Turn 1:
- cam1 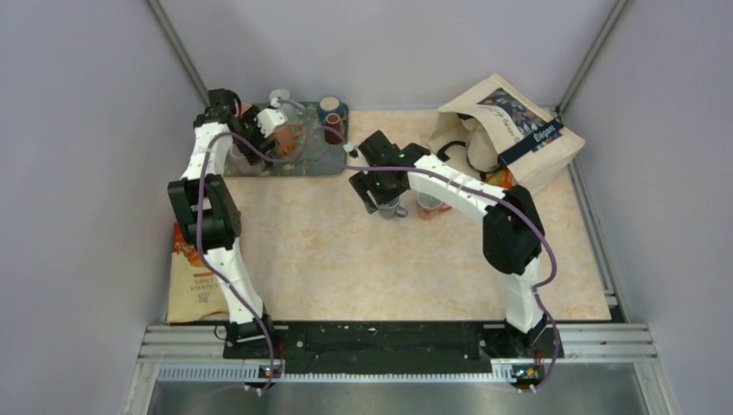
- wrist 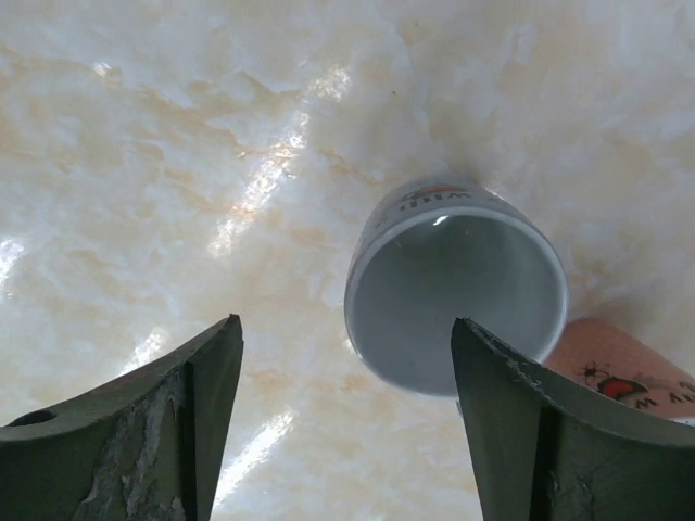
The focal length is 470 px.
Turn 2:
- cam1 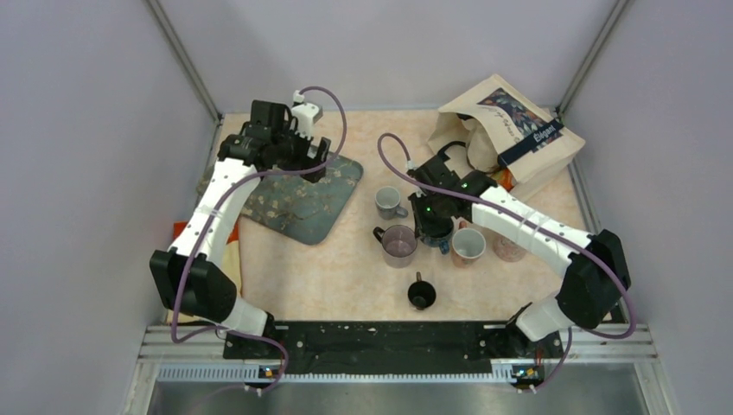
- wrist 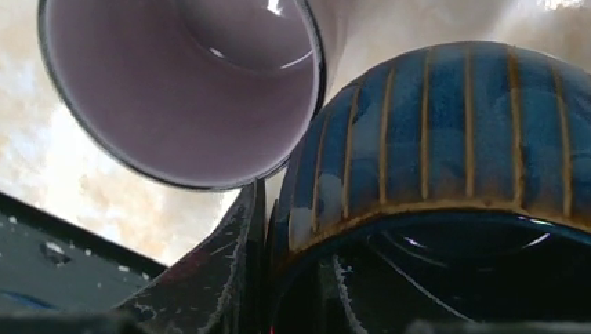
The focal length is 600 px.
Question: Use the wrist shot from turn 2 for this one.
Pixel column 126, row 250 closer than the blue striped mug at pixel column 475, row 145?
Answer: no

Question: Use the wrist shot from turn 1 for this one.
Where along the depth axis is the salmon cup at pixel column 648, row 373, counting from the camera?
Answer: Roughly 17.8 cm.

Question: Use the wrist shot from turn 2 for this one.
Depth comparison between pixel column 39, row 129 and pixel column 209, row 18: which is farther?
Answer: Pixel column 39, row 129 is farther.

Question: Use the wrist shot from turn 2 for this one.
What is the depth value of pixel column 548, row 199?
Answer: 8.6 cm.

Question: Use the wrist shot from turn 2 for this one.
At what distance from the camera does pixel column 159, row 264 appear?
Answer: 34.8 cm from the camera.

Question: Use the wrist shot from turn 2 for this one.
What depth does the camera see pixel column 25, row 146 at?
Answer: Depth: 32.2 cm.

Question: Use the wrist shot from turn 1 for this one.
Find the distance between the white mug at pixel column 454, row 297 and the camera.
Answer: That's 19.4 cm.

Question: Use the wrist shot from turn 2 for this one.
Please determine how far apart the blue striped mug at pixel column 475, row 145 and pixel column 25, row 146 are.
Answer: The distance is about 28.7 cm.

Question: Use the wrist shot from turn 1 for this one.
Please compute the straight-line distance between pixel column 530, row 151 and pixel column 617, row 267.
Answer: Straight line: 7.5 cm.

